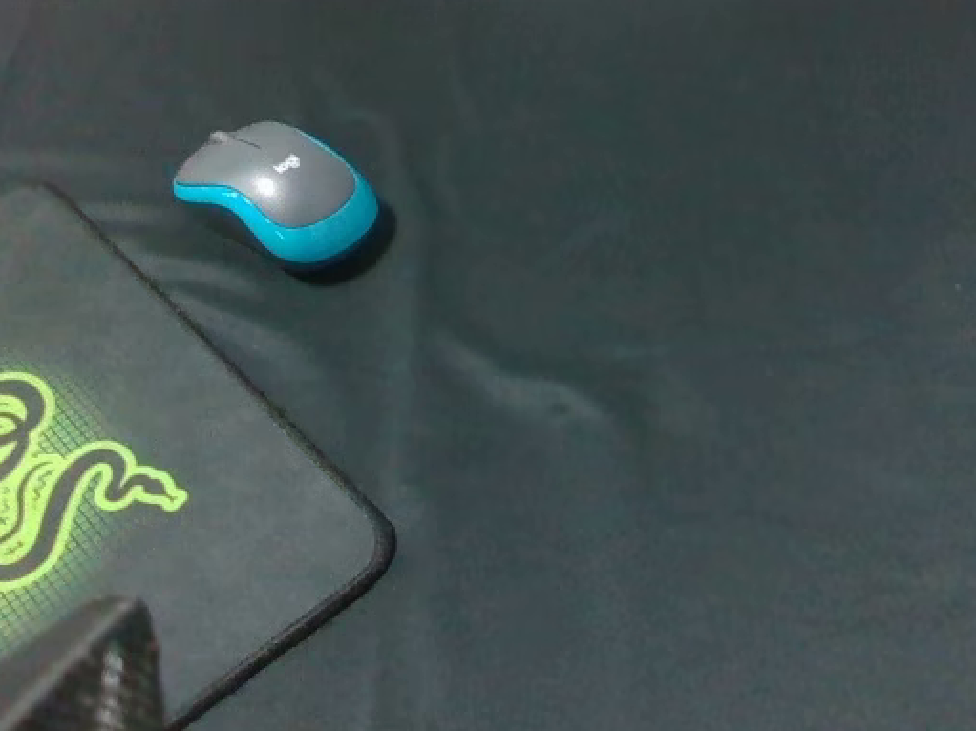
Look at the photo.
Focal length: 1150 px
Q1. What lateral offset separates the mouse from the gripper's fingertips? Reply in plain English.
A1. Roughly 11.5 centimeters left.

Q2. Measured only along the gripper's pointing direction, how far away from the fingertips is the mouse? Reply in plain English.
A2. About 36.0 centimeters.

